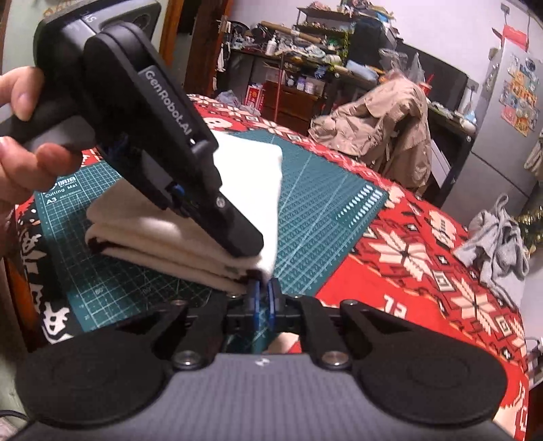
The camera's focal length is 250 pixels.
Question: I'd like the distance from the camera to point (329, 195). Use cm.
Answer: 34.0cm

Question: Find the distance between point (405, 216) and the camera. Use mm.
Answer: 351mm

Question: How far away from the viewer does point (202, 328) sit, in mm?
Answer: 69mm

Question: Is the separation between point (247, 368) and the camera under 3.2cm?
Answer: No

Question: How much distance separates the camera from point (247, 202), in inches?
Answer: 7.8in

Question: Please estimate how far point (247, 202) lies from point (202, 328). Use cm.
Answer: 13.9cm

